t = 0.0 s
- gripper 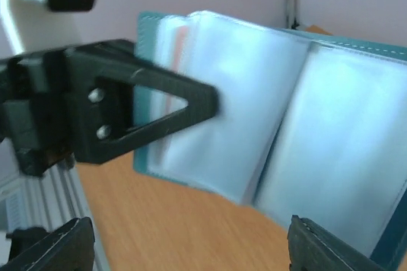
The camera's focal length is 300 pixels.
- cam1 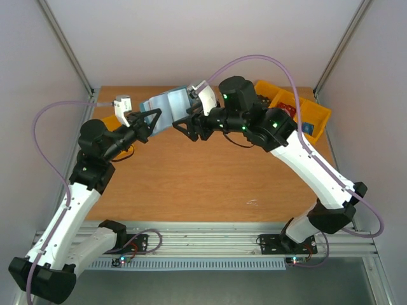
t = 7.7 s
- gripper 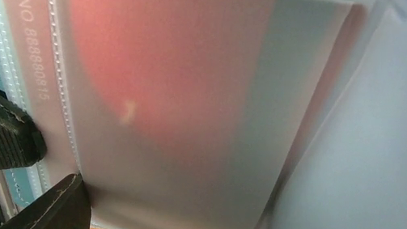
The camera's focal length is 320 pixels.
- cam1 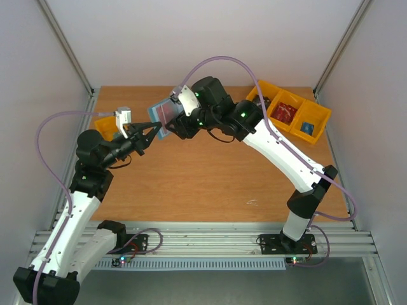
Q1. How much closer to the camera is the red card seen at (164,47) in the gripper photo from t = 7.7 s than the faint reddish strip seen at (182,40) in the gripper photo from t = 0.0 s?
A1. 3.5 inches.

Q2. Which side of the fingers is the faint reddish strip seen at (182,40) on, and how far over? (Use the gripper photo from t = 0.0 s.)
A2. Left 0.2 inches.

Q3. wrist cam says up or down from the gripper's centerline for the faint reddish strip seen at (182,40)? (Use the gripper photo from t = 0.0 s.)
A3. Up.

